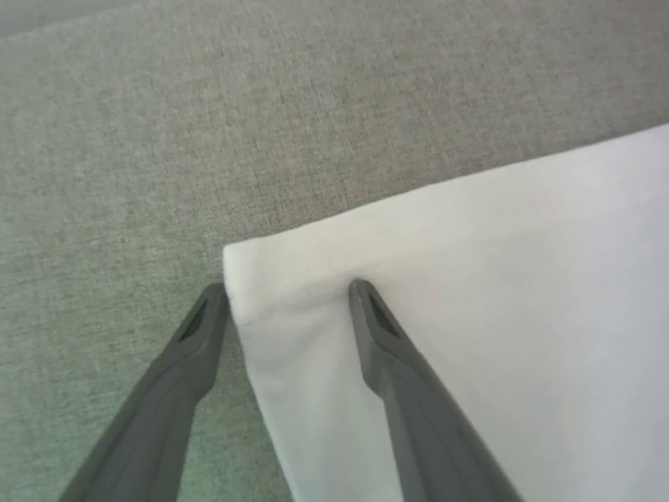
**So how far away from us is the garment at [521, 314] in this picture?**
11.5 cm

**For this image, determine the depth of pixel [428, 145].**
11.9 cm

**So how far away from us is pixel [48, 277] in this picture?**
9.5 cm

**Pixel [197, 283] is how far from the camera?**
10.2 cm

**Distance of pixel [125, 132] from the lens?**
10.4 cm

